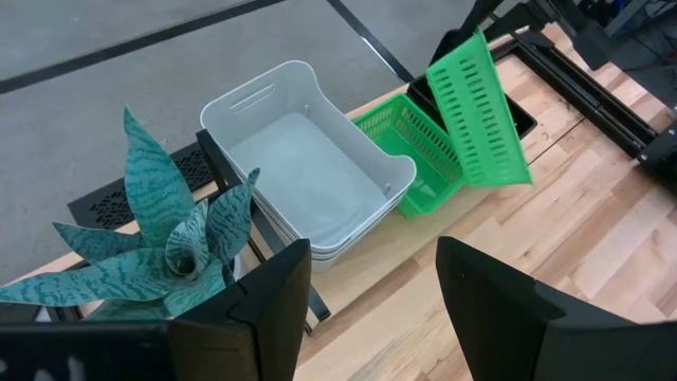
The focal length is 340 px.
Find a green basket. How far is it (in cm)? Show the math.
Pixel: (461, 75)
Edge pixels: (453, 51), (498, 184)
Size in pixels = √((498 - 453)² + (184 - 51)²) = 140 px
Real size ≈ 14.5 cm
Distance = focal length · real size / size in pixels = 340 · 14.5 / 140 = 35.2 cm
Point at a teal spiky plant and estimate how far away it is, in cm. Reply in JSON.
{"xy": [159, 270], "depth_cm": 30.0}
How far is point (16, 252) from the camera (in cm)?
118.1
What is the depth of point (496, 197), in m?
0.553
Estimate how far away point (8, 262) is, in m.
1.161
